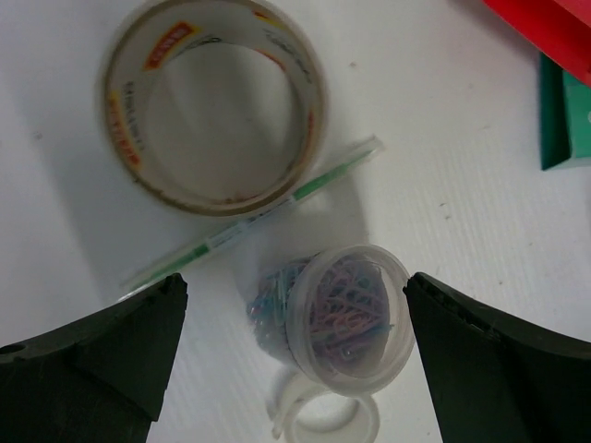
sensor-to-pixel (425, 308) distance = 5.0 in
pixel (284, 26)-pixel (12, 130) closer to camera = pixel (284, 26)
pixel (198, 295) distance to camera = 7.3 in
